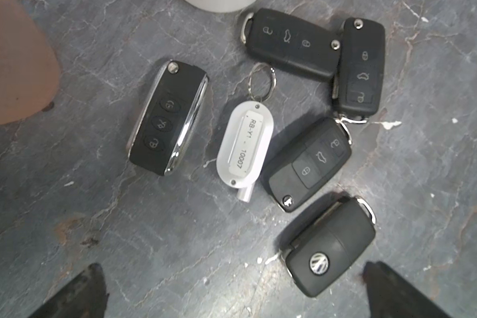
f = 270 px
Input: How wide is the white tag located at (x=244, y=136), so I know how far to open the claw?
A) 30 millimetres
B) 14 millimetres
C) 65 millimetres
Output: A
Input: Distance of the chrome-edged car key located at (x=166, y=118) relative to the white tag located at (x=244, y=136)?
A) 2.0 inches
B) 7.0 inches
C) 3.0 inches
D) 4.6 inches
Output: A
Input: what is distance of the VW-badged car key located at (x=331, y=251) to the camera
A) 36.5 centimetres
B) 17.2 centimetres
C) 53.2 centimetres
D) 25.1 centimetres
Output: B
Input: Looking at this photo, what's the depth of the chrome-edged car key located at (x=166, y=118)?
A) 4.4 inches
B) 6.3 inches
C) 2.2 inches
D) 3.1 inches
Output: B
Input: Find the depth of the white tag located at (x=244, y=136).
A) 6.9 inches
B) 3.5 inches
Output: A
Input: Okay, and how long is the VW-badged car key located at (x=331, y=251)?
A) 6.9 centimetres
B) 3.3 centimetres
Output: A
